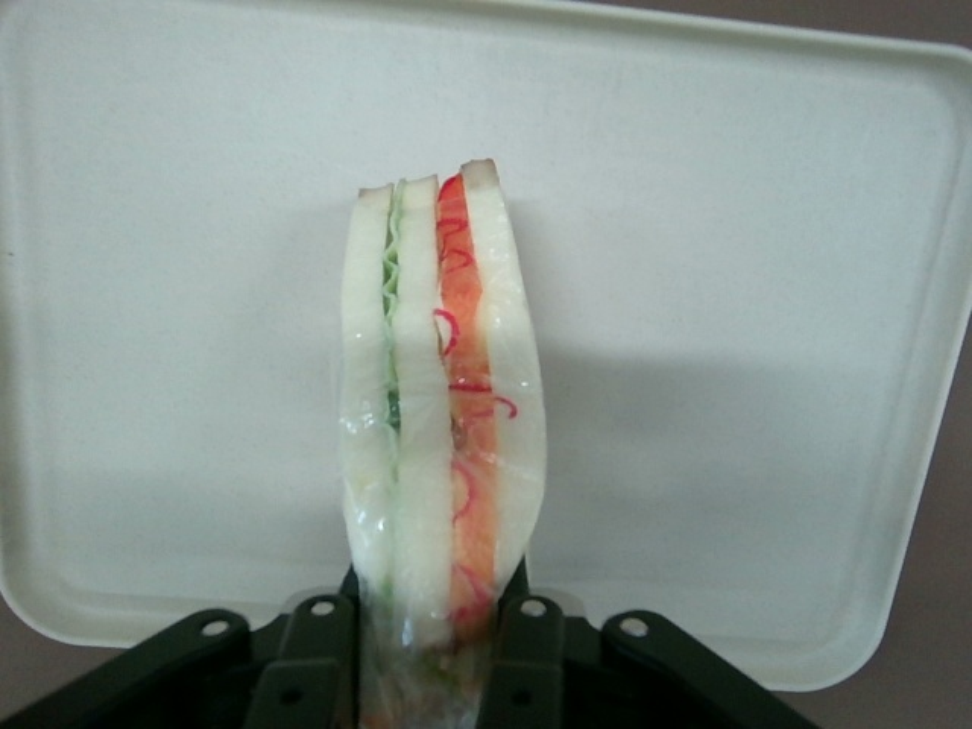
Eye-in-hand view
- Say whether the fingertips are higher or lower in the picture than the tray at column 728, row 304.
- The fingertips are lower in the picture.
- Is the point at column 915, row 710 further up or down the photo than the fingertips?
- In the photo, the point at column 915, row 710 appears further down.
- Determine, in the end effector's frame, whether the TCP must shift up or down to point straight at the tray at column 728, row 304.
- The gripper should go up.
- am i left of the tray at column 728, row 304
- yes
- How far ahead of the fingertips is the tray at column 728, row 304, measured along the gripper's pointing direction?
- Around 8.0 cm forward.
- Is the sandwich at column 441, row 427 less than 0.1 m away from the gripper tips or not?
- yes
